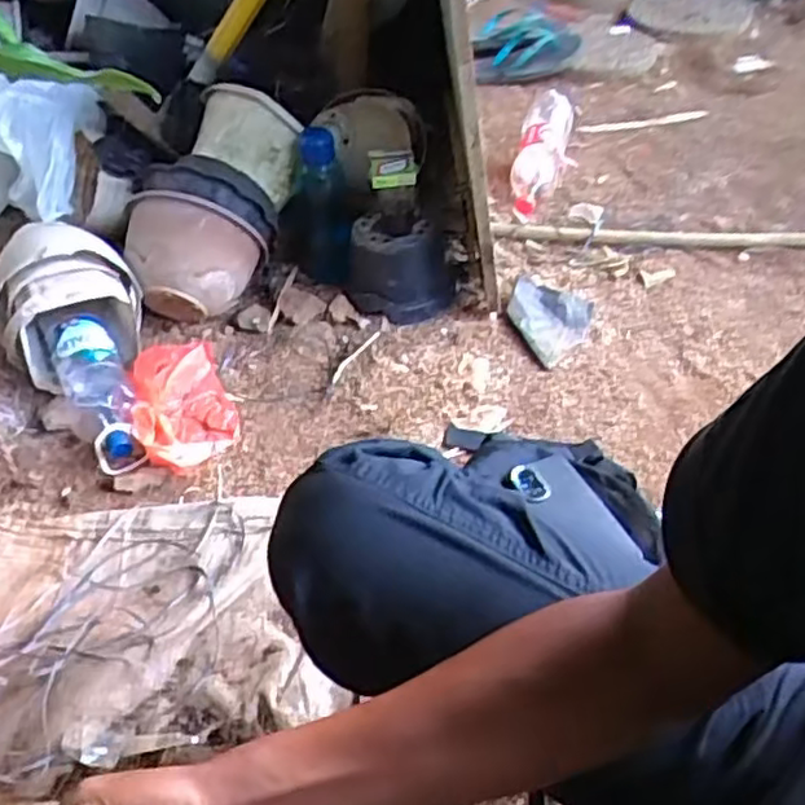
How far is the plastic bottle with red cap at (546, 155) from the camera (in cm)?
141.4
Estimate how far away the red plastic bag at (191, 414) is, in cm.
109.6
